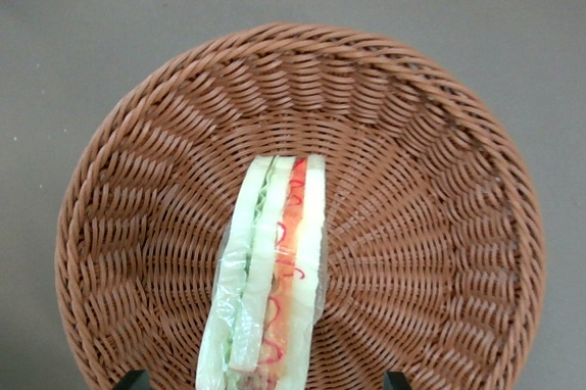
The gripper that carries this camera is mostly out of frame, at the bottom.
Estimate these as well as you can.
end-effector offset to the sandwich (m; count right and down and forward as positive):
-0.004, -0.030, 0.035
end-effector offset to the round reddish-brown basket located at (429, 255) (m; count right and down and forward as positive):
0.103, -0.030, 0.116
